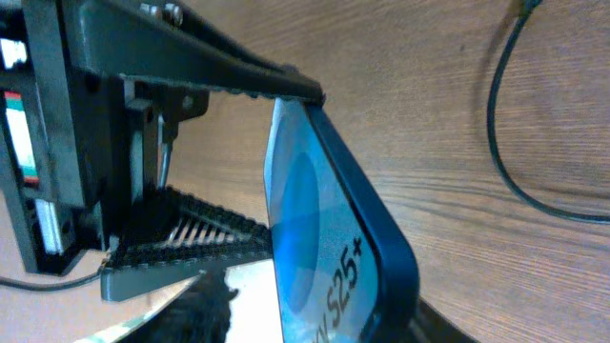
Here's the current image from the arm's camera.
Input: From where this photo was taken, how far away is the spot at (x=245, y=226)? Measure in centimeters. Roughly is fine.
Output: I'd say 16 cm.
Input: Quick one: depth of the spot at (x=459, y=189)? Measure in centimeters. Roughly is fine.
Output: I'd estimate 23 cm.
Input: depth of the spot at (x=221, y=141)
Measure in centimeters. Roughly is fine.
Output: Around 46 cm.
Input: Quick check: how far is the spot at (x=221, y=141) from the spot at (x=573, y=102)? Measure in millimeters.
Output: Somewhere around 393 mm.
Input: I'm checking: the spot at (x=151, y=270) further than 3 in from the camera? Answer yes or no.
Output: Yes.
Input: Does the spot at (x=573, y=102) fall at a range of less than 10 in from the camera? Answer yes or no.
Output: Yes.
